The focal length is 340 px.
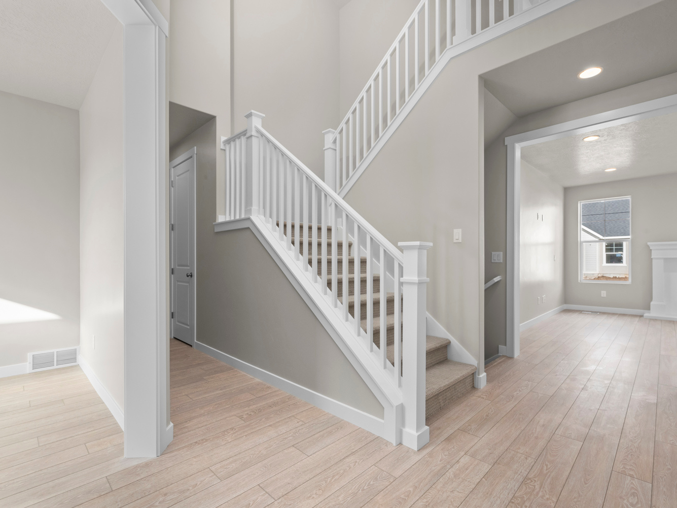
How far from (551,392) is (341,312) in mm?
1855

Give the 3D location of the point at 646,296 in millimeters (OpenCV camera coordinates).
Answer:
(5584, 761, 6070)

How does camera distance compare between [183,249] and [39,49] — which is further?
[183,249]

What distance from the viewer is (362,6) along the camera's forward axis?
5.03m

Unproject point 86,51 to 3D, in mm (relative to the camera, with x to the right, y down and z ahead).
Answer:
(-1870, -1513, 2627)

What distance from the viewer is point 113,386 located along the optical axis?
2472mm

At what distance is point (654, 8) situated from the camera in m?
2.01

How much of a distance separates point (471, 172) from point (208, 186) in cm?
273

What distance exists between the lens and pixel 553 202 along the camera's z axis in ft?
20.9

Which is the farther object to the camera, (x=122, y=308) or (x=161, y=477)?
(x=122, y=308)

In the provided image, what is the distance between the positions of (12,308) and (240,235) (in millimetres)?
2185

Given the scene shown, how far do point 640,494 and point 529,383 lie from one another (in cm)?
137

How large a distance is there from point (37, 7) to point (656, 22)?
3892 mm

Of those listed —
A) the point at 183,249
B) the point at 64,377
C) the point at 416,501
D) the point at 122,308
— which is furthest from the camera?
the point at 183,249

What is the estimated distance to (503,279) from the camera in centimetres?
374

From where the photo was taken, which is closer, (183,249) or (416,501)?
(416,501)

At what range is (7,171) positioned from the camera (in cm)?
326

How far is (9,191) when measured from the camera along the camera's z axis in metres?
3.26

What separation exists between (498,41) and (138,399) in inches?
136

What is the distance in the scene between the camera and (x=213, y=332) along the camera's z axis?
368 cm

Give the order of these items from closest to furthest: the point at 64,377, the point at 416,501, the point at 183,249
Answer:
the point at 416,501
the point at 64,377
the point at 183,249

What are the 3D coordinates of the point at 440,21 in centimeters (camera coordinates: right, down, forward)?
(109, -246, 361)

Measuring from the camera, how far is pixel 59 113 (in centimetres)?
351
